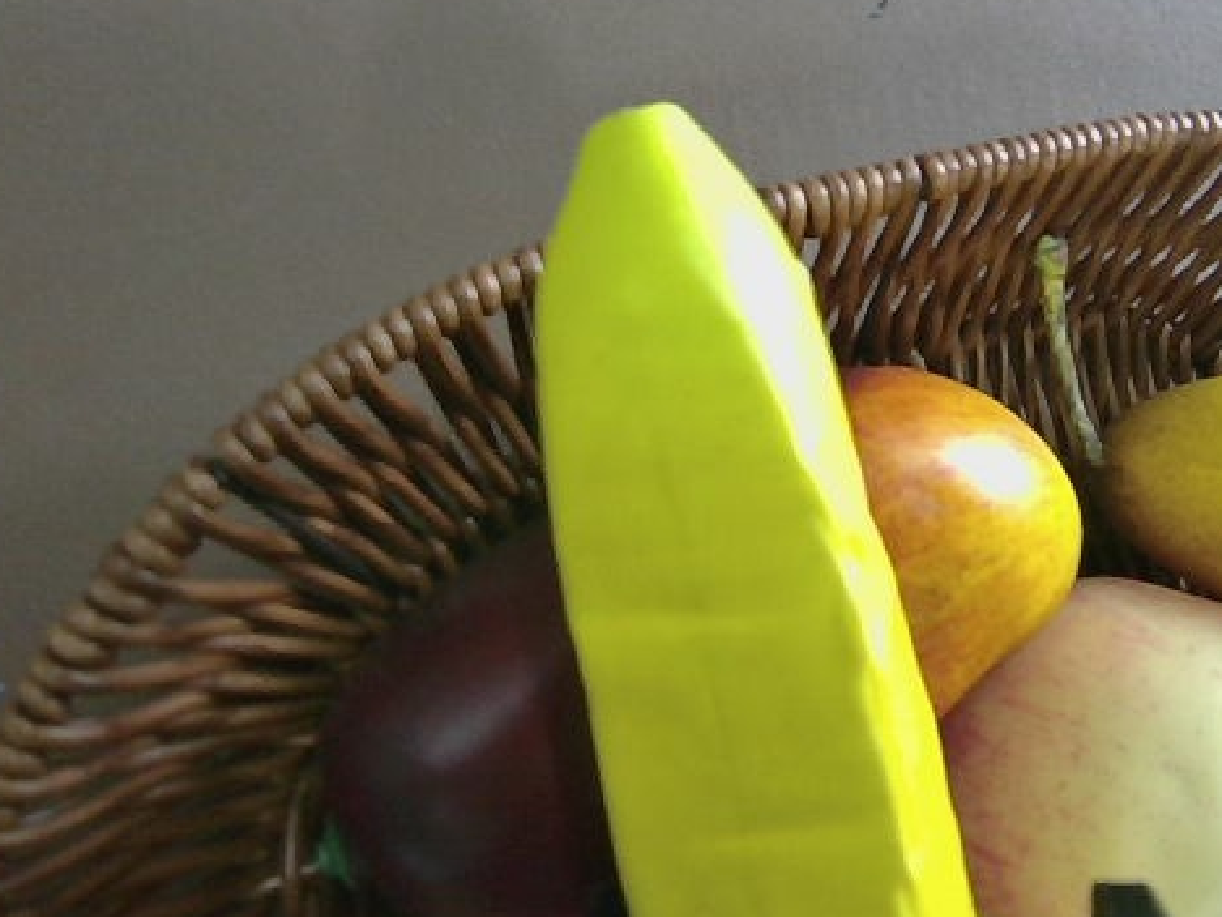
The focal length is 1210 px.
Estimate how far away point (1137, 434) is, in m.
0.224
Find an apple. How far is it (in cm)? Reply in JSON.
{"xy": [1160, 740], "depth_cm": 17.7}
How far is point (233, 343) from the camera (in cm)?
19.5
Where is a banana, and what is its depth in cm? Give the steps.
Position in the image: (761, 711)
Edge pixels: (560, 563), (865, 501)
Apparent size = √((865 - 560)² + (563 - 501)²) = 311 px
True size ≈ 3.4 cm
Depth = focal length × true size / apparent size = 1210 × 3.4 / 311 = 13.2 cm
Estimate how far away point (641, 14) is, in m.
0.219
